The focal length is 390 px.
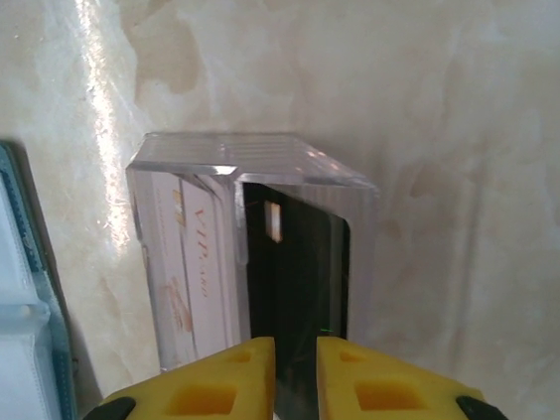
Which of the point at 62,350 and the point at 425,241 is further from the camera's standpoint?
the point at 62,350

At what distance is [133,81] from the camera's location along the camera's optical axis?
147mm

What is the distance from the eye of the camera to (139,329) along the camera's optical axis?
184 mm

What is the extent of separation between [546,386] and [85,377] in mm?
217

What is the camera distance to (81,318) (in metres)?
0.186

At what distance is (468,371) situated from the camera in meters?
0.170

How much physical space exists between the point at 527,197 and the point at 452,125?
0.133ft

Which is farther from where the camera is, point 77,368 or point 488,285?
point 77,368

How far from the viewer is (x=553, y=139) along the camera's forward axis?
13.5cm

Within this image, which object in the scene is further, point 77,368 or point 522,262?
point 77,368

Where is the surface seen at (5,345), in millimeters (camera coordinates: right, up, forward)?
(-122, -60, 177)

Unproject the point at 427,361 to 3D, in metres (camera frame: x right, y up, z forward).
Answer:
(0.066, -0.068, 0.171)

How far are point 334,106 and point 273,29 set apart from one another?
0.112ft

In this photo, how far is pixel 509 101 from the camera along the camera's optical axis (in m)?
0.133

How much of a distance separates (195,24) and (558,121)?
133 mm

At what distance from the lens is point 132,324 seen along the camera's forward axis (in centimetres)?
18.3

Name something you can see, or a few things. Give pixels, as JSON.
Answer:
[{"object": "dark card", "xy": [294, 294]}, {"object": "pale card", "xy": [190, 284]}, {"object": "clear plastic box", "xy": [244, 254]}]

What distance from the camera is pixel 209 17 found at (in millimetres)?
137
